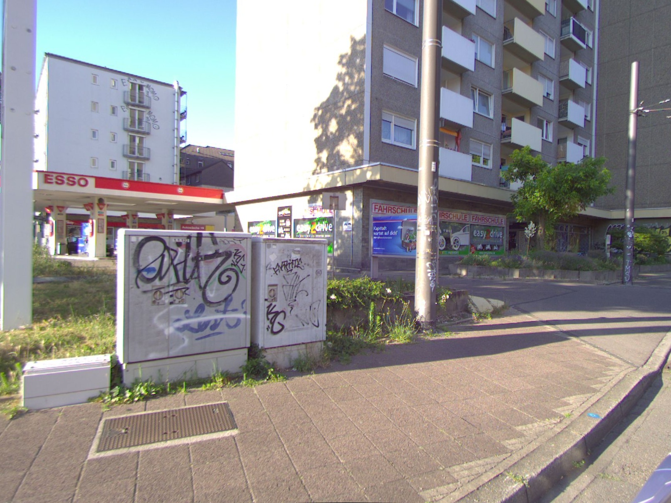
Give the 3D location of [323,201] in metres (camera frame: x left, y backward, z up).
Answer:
(0.28, -9.98, 1.16)

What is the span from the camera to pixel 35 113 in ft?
18.5

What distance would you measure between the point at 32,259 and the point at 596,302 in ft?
37.0

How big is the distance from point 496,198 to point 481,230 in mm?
1912

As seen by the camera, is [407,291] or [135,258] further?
[407,291]

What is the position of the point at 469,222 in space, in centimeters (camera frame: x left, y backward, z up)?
(-711, -2191, 149)

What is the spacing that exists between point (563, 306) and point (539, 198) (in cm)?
1135

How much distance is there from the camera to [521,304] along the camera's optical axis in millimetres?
8917

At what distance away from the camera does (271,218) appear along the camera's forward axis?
2328cm

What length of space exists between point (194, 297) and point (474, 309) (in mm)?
5743

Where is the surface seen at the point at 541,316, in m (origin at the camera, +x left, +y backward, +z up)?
(-3.92, -7.82, -1.18)

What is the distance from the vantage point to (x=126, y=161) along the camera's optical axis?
4570 cm

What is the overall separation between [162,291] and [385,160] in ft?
42.9

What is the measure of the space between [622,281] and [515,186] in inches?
361

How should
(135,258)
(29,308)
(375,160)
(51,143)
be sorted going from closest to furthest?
(135,258) → (29,308) → (375,160) → (51,143)

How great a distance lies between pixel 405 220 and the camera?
892 cm

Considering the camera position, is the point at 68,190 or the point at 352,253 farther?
the point at 68,190

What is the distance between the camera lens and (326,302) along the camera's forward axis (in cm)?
584

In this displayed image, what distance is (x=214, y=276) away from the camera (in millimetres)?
4022

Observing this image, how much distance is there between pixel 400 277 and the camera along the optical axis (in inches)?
374

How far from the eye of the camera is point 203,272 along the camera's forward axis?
398cm

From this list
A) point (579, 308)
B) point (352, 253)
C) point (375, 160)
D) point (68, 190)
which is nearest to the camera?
point (579, 308)

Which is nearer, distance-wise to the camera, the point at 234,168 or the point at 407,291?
the point at 407,291
